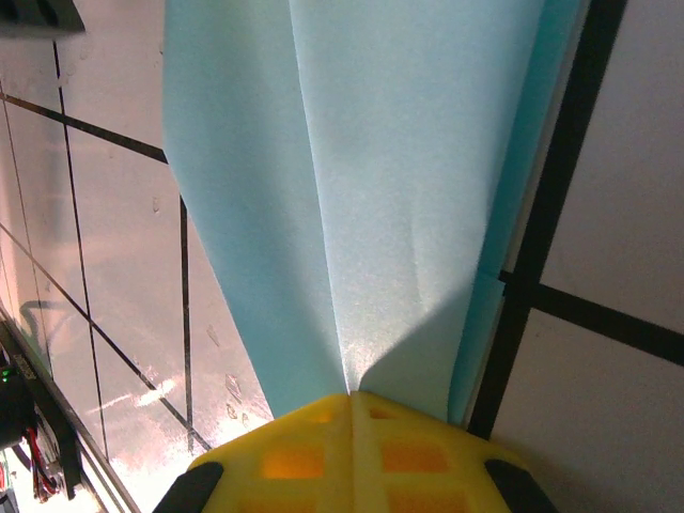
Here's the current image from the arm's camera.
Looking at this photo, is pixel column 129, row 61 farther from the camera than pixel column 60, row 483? no
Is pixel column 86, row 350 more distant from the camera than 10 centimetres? yes
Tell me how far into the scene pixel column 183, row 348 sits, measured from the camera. 14.9 centimetres
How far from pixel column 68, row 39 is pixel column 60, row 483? 33.2 centimetres
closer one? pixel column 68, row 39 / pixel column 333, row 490 pixel column 333, row 490
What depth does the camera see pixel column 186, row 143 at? 11.3 centimetres
